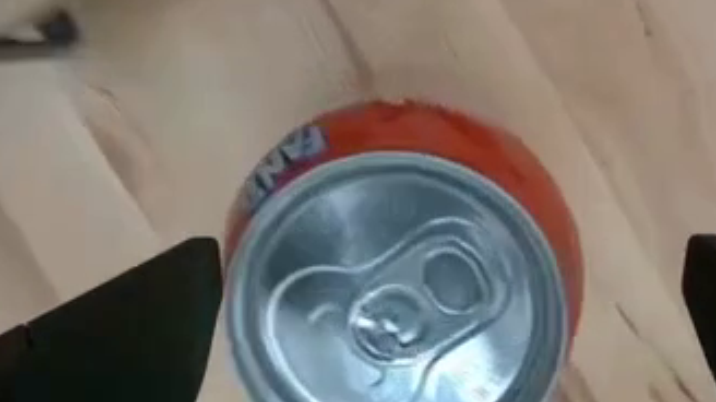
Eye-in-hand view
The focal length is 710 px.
Prompt: How far back from the lens is point (660, 27)? No need to be exact.
Response: about 207 millimeters

Prompt: How far do you reckon point (51, 167) is from point (302, 14)? No need to be exact.
Response: about 99 millimeters

Prompt: Tell me the distance from the camera to point (302, 14). No need to be exact.
Response: about 220 millimeters

